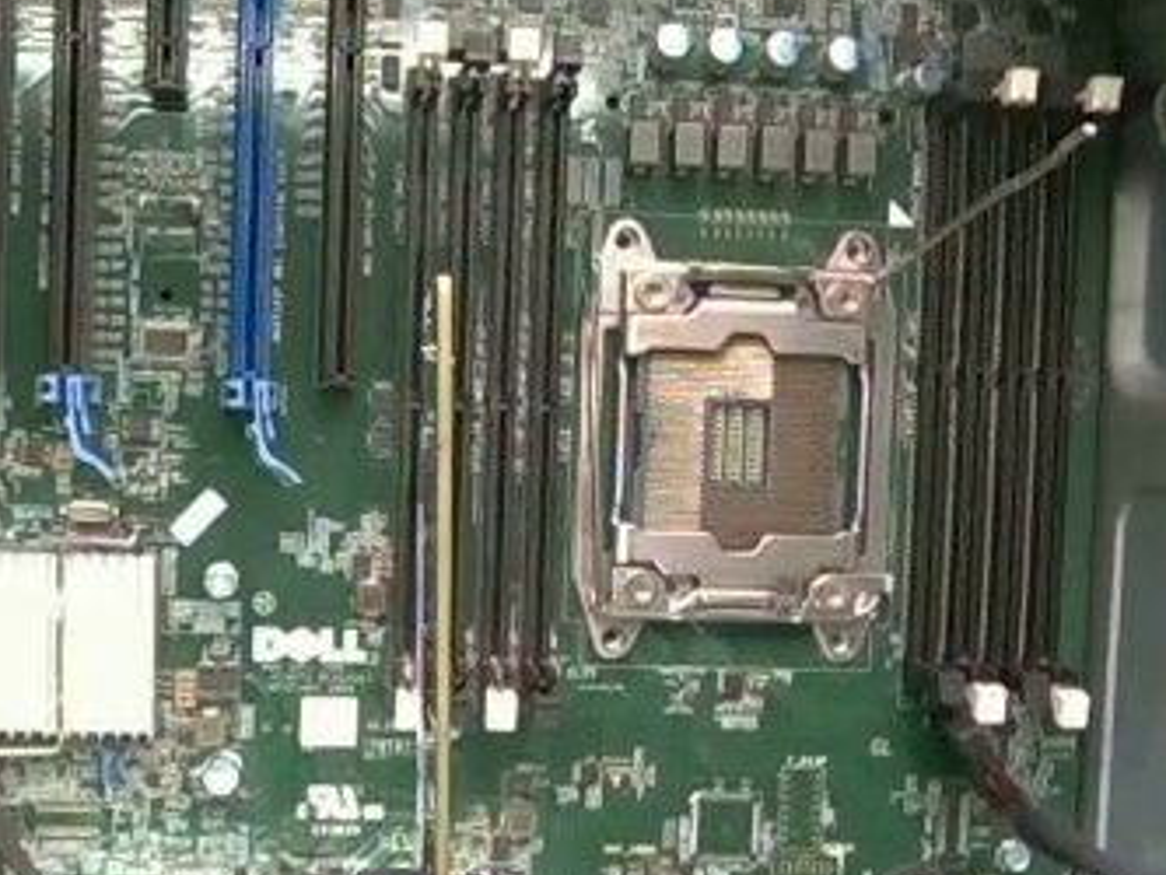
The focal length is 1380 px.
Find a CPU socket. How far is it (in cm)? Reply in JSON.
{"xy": [740, 386], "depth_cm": 32.7}
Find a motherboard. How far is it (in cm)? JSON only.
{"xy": [600, 110], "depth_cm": 32.4}
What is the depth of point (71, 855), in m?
0.322
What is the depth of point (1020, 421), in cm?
33.2
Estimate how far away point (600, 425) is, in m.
0.324
